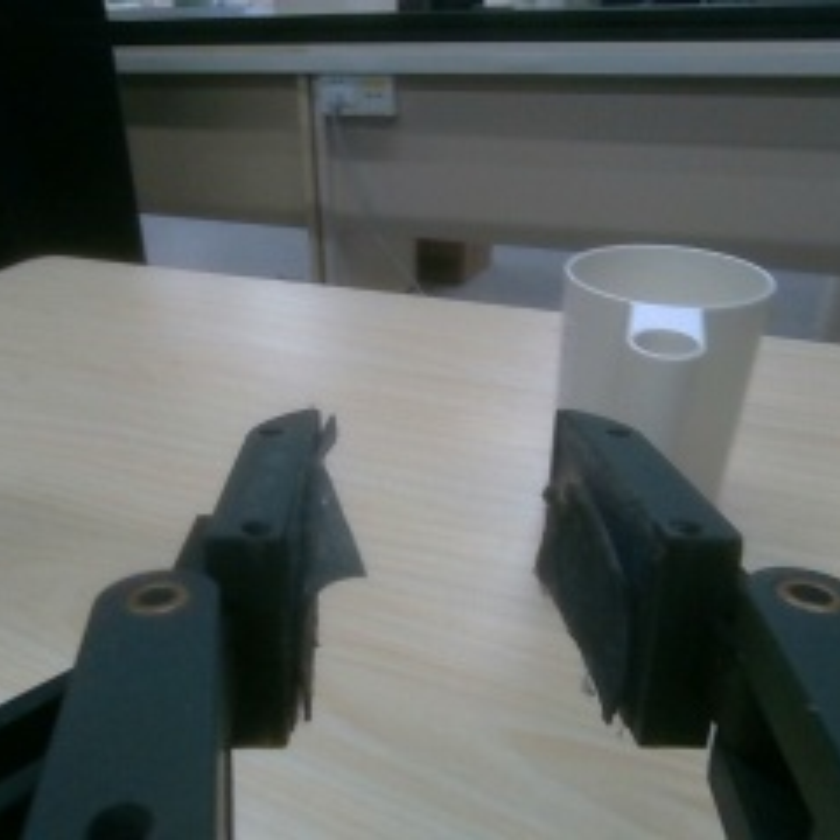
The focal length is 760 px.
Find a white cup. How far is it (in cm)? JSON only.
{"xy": [673, 334], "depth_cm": 23.8}
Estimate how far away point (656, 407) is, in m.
0.236
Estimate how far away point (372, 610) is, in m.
0.276
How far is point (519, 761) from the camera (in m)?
0.221
